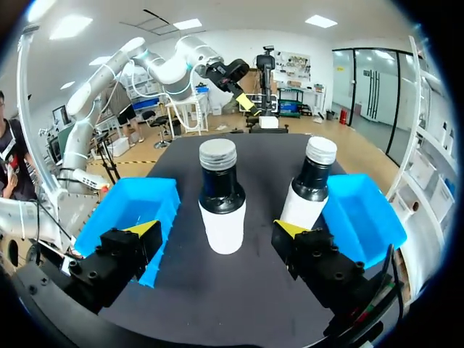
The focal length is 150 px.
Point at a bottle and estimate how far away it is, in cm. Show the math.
Pixel: (221, 201)
Opposite edges: (199, 196), (245, 196)
Size in pixels = 245 - 199 = 46 px
True size: about 5.7 cm
Depth = focal length * true size / size in pixels = 150 * 5.7 / 46 = 18.6 cm
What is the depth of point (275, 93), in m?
3.209
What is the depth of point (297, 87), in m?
3.565
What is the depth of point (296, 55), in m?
3.089
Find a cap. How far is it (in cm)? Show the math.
Pixel: (218, 152)
Opposite edges: (199, 154), (236, 154)
Size in pixels = 236 - 199 = 37 px
True size: about 3.8 cm
Depth = focal length * true size / size in pixels = 150 * 3.8 / 37 = 15.4 cm
